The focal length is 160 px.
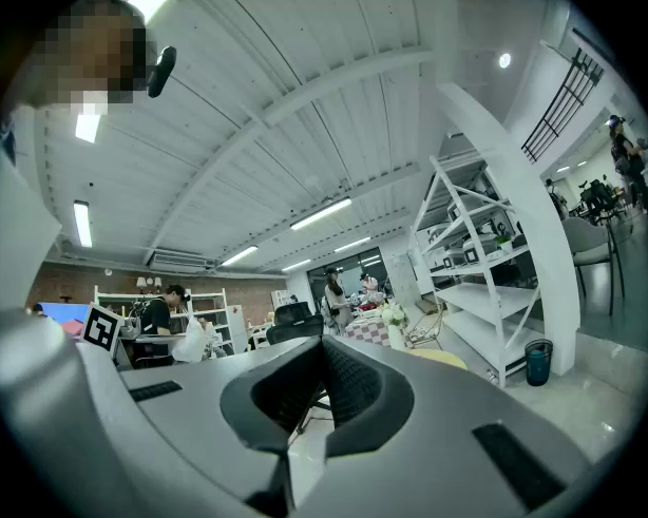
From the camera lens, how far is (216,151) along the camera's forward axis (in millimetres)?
1391

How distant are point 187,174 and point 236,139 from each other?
0.922 meters

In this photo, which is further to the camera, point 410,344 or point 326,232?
point 326,232

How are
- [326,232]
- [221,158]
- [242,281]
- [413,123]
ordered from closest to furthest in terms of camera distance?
[221,158]
[413,123]
[326,232]
[242,281]

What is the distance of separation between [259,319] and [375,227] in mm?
4925

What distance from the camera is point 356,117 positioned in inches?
57.75

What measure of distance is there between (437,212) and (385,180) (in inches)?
42.91

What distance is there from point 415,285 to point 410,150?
4312mm

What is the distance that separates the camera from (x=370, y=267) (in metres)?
5.221

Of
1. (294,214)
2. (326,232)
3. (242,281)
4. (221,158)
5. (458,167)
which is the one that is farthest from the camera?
(242,281)

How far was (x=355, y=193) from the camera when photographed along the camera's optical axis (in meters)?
2.798

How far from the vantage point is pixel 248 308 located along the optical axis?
16.473 feet

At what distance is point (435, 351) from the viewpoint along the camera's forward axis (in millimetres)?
690

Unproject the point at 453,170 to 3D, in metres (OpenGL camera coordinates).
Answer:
(1.130, 0.775, -1.055)

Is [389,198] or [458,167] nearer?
[458,167]

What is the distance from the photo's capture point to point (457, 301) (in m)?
1.666

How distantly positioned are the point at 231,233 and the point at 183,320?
94.91 inches

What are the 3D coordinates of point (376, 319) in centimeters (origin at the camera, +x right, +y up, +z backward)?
(59.2, -68.3, -169.3)

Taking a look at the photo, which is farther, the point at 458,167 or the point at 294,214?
the point at 294,214

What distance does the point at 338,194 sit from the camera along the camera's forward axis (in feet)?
9.585

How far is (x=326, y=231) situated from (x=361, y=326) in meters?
3.184

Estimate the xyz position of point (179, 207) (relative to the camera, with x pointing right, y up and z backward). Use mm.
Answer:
(-1940, 696, -1651)

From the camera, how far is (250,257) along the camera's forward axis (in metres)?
4.706
